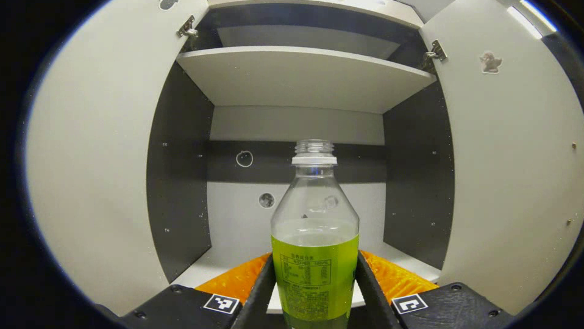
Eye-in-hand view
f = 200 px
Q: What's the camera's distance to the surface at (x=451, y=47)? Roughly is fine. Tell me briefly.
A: About 19 centimetres from the camera.
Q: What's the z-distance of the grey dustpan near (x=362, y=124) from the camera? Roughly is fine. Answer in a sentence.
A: This photo doesn't show any grey dustpan.
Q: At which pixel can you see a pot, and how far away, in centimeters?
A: I'd need a view that shows the pot, and this one doesn't.
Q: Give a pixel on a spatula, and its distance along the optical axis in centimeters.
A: I can't tell, because I don't see any spatula.
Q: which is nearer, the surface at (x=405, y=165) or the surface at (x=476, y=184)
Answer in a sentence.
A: The surface at (x=476, y=184) is closer to the camera.
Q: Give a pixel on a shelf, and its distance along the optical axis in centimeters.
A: (x=306, y=75), 34 centimetres
